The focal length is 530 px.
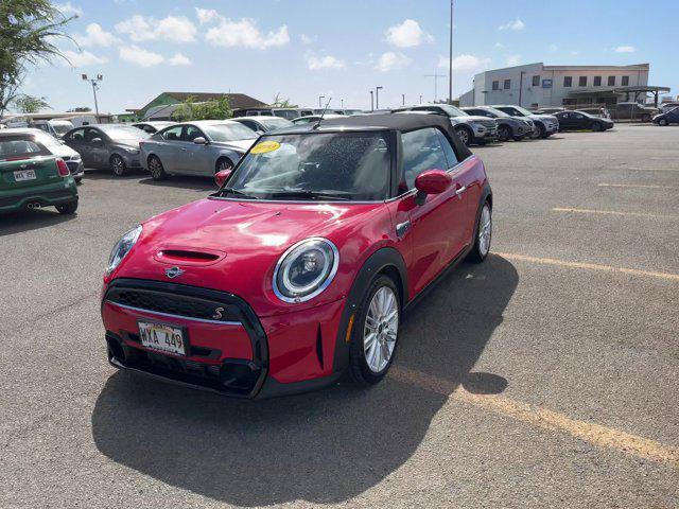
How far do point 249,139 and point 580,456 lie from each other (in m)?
10.7

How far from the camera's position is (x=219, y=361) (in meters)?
2.65

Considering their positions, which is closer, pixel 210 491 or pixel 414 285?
pixel 210 491

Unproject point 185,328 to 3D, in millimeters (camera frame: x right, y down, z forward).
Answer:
(-785, 375, 2672)

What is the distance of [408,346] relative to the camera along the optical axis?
145 inches

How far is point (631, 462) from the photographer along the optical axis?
7.95 ft

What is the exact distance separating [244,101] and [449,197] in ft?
209

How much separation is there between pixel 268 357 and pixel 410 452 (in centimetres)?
83

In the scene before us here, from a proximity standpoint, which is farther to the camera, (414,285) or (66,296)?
(66,296)

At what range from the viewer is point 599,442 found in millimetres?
2570

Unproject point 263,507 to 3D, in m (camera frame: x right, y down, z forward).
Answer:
(-0.33, 1.09, 2.26)

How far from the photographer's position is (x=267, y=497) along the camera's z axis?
2314 millimetres

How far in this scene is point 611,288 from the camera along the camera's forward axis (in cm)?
460

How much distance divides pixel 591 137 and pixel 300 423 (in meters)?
25.3

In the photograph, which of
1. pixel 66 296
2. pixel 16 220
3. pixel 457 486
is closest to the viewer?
pixel 457 486

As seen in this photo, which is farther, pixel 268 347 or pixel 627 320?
pixel 627 320

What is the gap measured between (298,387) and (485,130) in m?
18.6

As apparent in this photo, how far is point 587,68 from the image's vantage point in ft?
222

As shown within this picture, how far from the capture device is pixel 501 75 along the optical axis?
242ft

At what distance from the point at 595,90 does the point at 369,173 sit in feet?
236

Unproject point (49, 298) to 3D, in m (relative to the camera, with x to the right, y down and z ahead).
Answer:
(-2.70, 0.41, 4.88)

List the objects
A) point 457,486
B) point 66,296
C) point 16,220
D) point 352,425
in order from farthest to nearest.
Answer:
point 16,220 > point 66,296 > point 352,425 > point 457,486

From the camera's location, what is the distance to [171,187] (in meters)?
11.7
